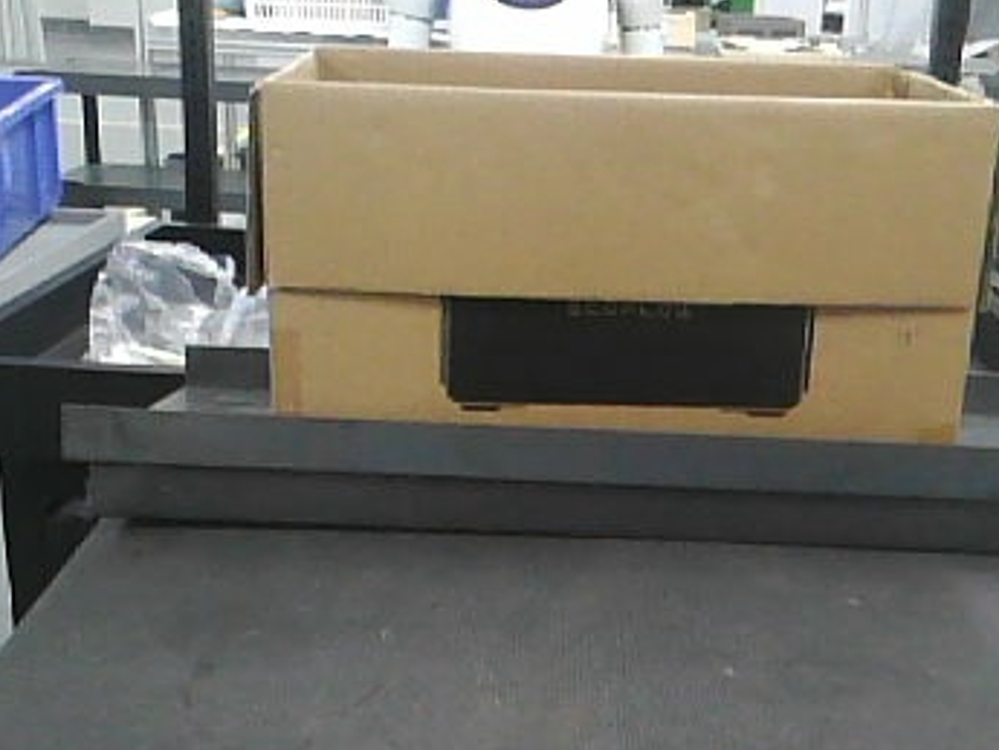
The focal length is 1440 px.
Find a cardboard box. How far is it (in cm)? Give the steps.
Location: (676, 204)
Endpoints: (265, 230), (980, 255)
Span in the image = √((980 - 265)² + (255 - 230)²) = 715 px
Real span ≈ 45.2 cm
Depth = focal length · real span / span in the image = 1440 · 45.2 / 715 = 91.0 cm
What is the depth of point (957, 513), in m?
0.950
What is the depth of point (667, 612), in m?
0.860
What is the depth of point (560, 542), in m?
0.945
